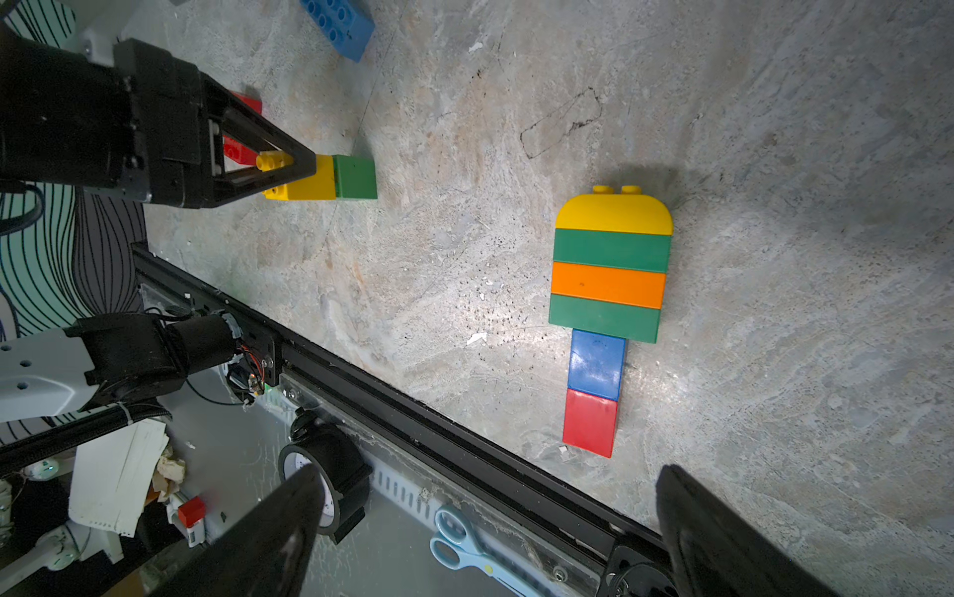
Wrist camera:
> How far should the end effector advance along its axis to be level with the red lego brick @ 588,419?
about 10.1 centimeters
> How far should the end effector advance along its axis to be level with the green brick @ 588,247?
about 12.8 centimeters
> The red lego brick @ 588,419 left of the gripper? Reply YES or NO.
NO
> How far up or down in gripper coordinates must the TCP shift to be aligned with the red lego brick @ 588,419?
down: 7.8 centimeters
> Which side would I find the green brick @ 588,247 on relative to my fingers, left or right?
right
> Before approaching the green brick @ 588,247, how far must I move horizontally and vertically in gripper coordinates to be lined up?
right: 5.9 centimeters and up: 2.2 centimeters
